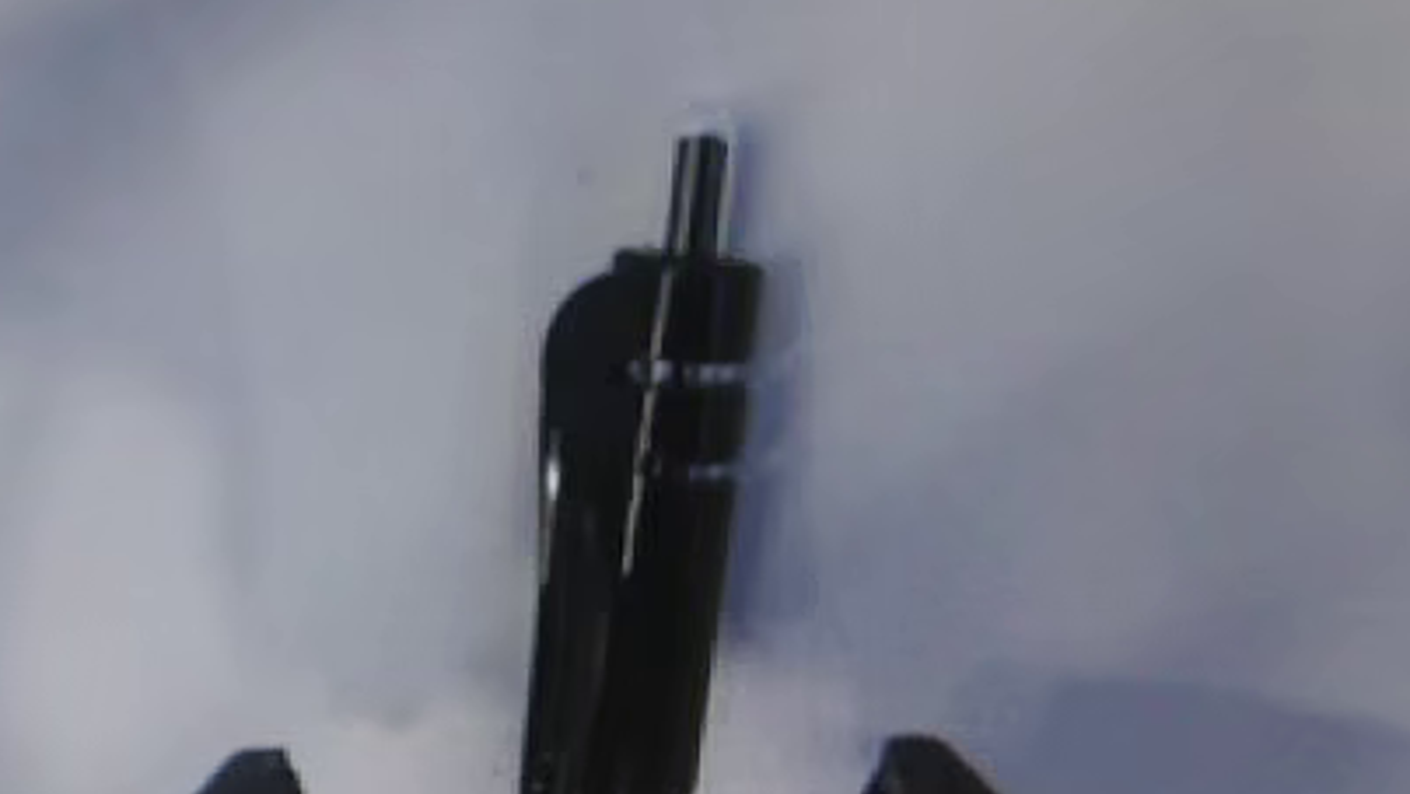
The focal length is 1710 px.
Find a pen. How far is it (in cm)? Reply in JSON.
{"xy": [642, 376], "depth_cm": 12.9}
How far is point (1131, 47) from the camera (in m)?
0.131
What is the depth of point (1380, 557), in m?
0.135
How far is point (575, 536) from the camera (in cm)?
13.3
